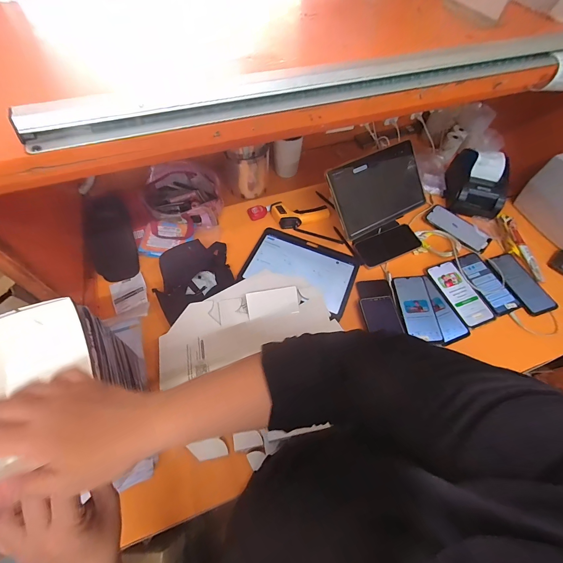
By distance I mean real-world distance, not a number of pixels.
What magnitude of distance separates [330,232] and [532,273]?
1.689 feet

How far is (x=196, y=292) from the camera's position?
65.8 centimetres

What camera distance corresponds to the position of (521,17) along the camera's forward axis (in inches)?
21.31

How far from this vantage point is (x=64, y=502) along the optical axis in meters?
0.264

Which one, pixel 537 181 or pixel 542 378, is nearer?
pixel 537 181

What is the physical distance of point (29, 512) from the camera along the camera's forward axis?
0.858 ft

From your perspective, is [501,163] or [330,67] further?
[501,163]

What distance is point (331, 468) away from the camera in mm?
389

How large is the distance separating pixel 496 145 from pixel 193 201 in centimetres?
90.2

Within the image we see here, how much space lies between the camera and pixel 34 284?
0.460m

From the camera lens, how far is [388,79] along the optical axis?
397mm

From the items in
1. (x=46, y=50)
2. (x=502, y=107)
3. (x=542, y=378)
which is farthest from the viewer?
(x=542, y=378)

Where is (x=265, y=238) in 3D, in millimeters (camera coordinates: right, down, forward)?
(-41, -109, 739)

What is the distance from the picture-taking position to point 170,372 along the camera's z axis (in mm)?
547

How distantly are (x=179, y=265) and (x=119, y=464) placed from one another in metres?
0.448

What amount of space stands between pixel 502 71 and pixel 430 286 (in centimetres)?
41.0

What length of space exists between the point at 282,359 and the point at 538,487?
372 millimetres

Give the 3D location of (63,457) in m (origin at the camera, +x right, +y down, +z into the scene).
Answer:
(-0.174, 0.140, 0.231)

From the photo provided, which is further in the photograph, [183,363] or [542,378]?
[542,378]

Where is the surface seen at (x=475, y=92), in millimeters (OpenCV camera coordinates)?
(294, -287, 438)

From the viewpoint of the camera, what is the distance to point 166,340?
57.4 centimetres

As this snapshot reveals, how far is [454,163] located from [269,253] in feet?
2.075

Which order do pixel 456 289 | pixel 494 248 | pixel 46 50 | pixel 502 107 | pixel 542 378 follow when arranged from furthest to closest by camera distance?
1. pixel 542 378
2. pixel 502 107
3. pixel 494 248
4. pixel 456 289
5. pixel 46 50
